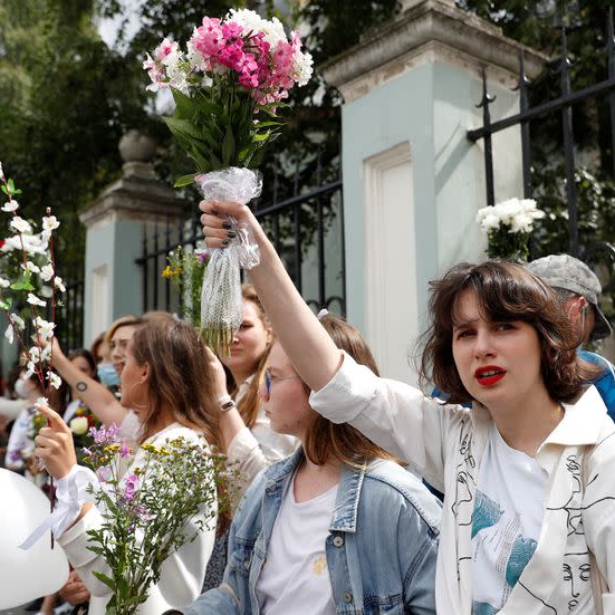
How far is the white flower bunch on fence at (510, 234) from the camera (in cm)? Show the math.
Opposite edges: (476, 217), (544, 217)
True size ~ 27.6 cm
Apparent size = 544 - 476 = 68 px
Focal length ~ 760 px
Depth = focal length * true size / apparent size = 760 * 27.6 / 68 = 308.5 cm
